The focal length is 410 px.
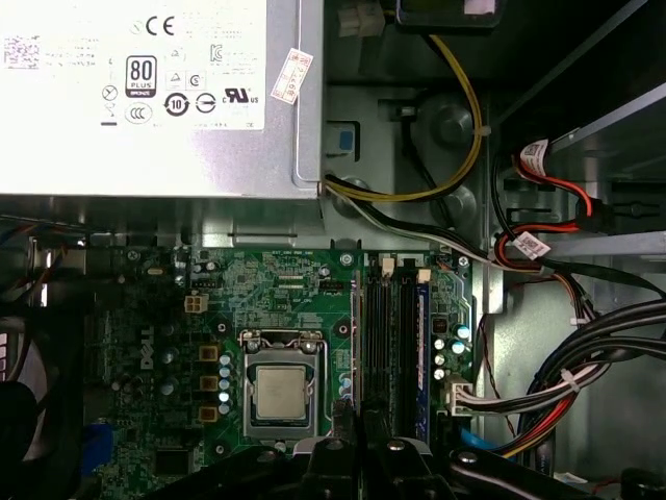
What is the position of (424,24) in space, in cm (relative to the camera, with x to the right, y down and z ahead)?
(2.7, -6.7, 12.0)

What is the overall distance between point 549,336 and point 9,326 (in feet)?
0.972

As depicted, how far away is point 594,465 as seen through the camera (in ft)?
0.888

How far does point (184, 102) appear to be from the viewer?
0.115 m

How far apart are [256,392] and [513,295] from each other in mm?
177

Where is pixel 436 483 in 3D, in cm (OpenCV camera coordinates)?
(2.2, 4.8, 8.6)

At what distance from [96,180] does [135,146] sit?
1.5 centimetres

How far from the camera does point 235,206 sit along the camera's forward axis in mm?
135

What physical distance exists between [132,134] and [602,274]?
203mm

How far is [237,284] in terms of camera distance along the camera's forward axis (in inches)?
10.02

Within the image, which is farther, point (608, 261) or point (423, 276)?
point (423, 276)

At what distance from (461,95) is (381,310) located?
0.150 m

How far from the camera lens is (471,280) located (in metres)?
0.256

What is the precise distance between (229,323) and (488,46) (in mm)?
211

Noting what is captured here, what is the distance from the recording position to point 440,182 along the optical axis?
0.267m

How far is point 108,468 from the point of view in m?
0.250

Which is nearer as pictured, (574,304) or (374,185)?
(574,304)

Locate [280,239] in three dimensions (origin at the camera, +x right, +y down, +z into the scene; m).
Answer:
(-0.034, -0.010, 0.263)

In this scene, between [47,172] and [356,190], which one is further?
[356,190]

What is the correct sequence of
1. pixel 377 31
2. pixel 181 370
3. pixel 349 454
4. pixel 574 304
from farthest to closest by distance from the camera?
1. pixel 181 370
2. pixel 574 304
3. pixel 377 31
4. pixel 349 454

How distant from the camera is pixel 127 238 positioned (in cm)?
26.2

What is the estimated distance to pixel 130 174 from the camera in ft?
0.376

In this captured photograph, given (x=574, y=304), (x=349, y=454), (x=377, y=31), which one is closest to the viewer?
(x=349, y=454)
